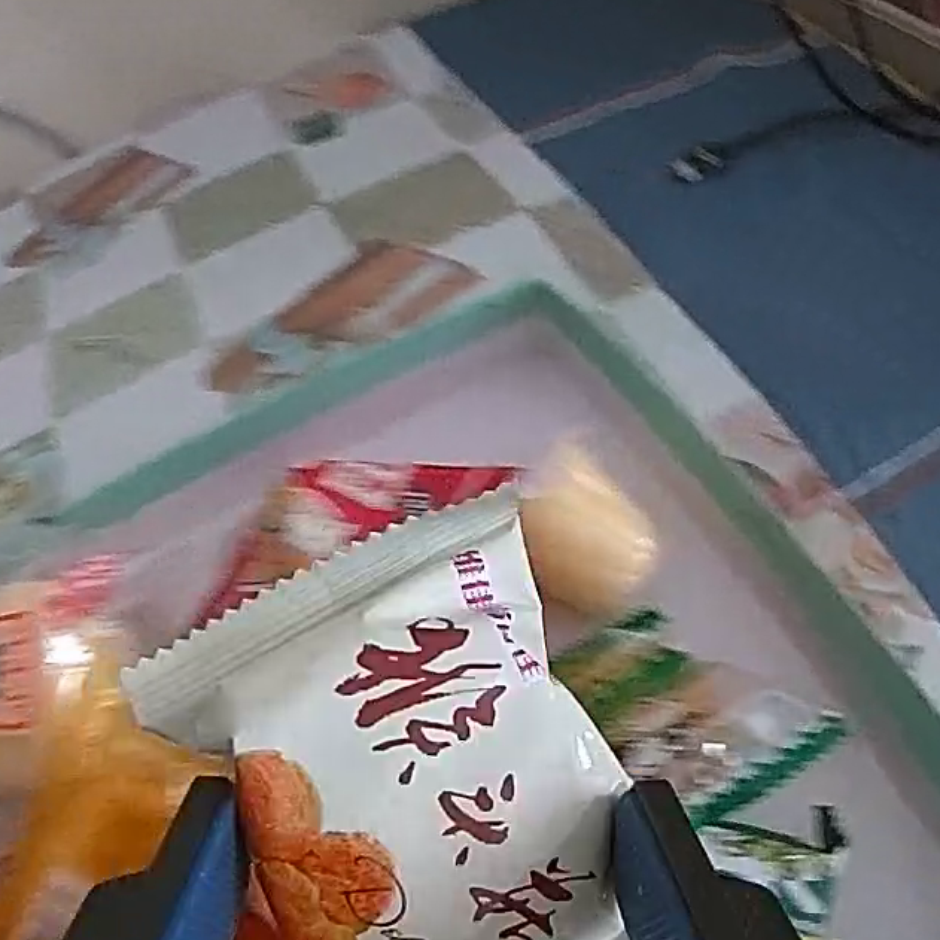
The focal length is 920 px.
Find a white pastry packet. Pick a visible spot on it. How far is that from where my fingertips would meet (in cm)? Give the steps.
Where the fingertips would meet: at (427, 810), depth ≈ 12.9 cm
White pastry packet: at (423, 794), depth ≈ 11.7 cm
Forward = object depth - fingertip depth = 11.7 - 12.9 = -1.2 cm
Right of the fingertips ≈ -0.1 cm
Down from the fingertips ≈ -0.6 cm
Straight-line distance = √(forward² + right² + down²) = √((-1.2)² + (-0.1)² + (-0.6)²) = 1.3 cm
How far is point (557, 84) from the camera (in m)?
0.396
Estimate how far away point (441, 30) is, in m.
0.454
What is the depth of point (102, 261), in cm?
39.1
